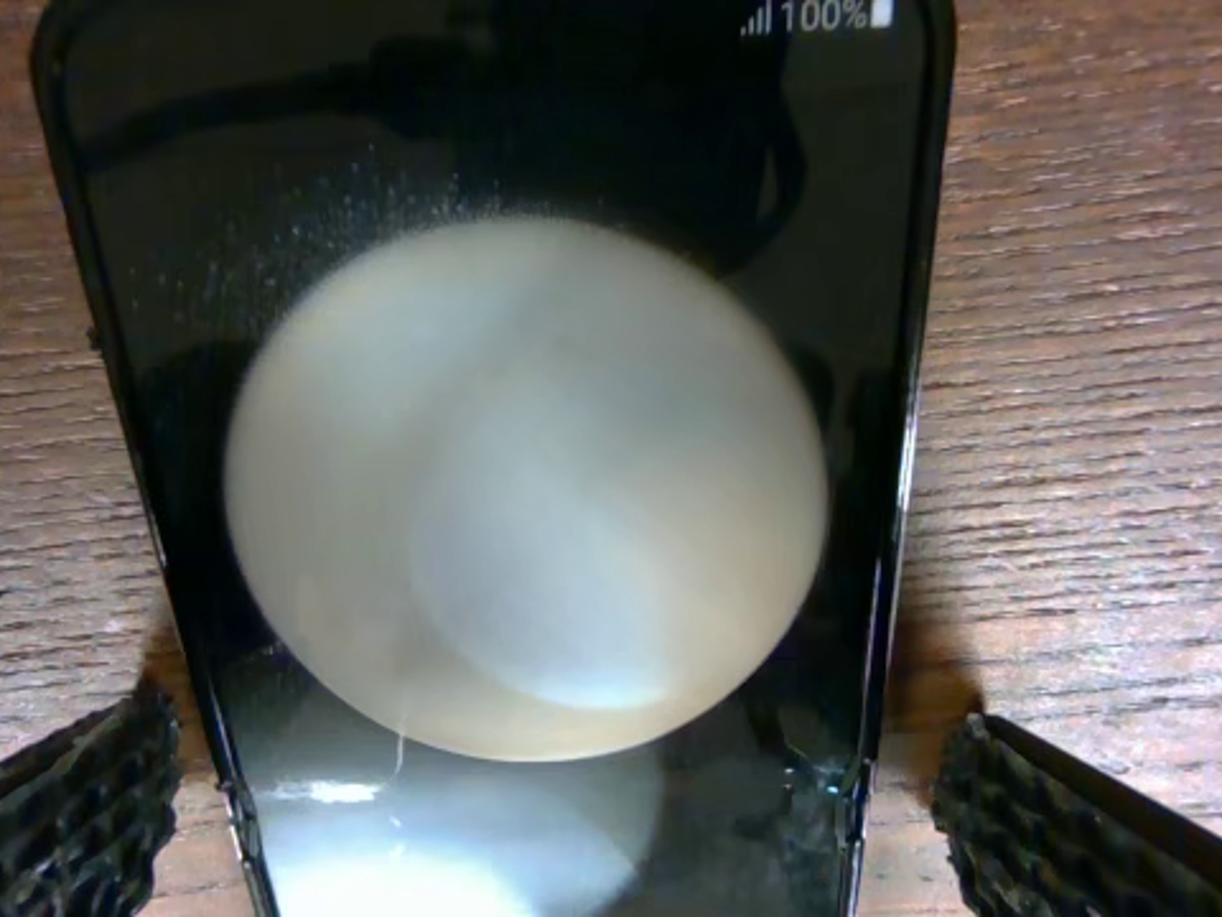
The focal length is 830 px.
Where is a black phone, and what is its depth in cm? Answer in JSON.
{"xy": [281, 131], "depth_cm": 7.1}
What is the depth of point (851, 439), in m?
0.082
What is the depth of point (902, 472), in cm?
8.4
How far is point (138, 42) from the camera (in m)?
0.070
